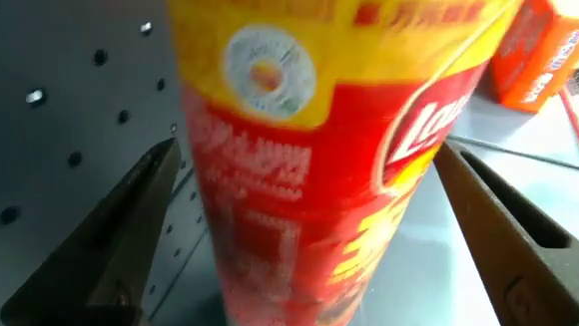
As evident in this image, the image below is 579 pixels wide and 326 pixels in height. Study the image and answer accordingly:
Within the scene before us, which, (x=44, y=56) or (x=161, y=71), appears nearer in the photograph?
(x=44, y=56)

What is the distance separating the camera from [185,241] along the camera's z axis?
19.5cm

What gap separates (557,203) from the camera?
0.847ft

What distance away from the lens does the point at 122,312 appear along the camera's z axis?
0.202 feet

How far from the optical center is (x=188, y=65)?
60mm

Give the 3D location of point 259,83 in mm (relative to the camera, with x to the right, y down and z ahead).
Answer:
(-5, -13, 53)

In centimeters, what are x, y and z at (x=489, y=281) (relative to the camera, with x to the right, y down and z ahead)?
(5.6, 3.3, 9.2)

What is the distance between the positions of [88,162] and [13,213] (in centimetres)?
2.7

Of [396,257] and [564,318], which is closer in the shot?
[564,318]

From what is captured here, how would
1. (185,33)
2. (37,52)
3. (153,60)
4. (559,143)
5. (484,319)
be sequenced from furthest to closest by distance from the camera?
1. (559,143)
2. (484,319)
3. (153,60)
4. (37,52)
5. (185,33)

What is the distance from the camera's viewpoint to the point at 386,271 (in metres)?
0.21

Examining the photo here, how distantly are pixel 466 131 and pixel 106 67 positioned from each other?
1.005 ft

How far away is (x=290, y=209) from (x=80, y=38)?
3.29 inches

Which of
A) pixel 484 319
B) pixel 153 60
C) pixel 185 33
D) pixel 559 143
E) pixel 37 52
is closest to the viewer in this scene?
pixel 185 33

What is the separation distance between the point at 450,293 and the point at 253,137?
0.634ft

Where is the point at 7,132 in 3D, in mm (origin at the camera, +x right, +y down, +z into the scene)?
(-74, -8, 84)

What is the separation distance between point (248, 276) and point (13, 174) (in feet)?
0.23

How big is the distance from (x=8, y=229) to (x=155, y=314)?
4.27 inches

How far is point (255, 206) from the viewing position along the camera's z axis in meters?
0.07

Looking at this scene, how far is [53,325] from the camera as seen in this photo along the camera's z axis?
6.0 centimetres

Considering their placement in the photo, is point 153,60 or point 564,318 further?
point 153,60

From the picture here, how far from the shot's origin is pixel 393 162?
6.3 centimetres

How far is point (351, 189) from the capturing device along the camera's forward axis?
0.07m
